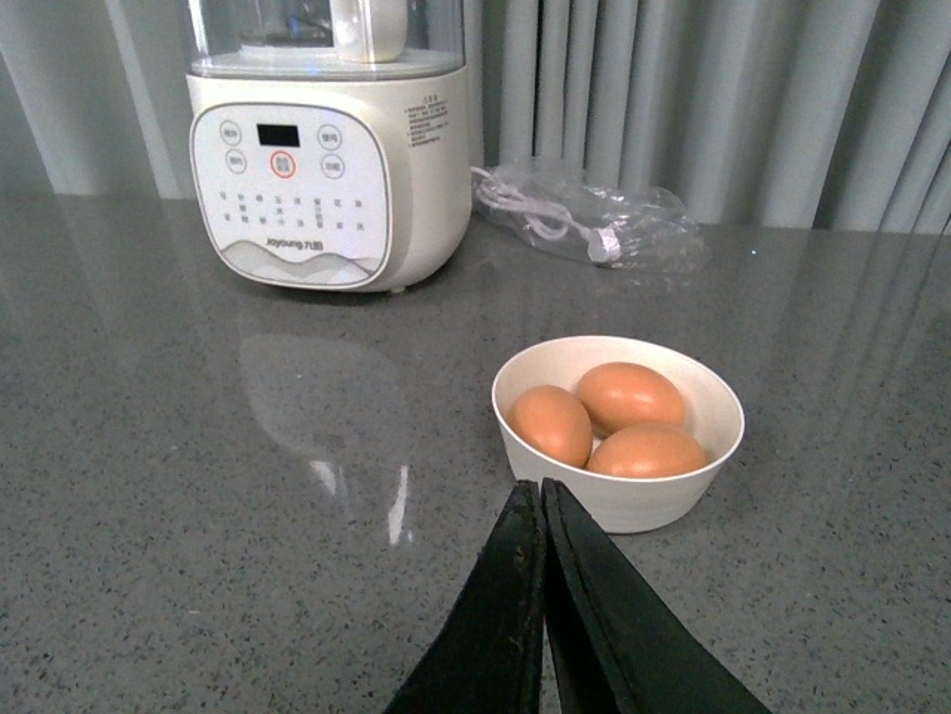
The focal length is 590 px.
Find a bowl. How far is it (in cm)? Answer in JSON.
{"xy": [621, 505], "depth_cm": 24.8}
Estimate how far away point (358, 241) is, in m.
0.424
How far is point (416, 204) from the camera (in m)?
0.432
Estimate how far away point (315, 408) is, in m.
0.355
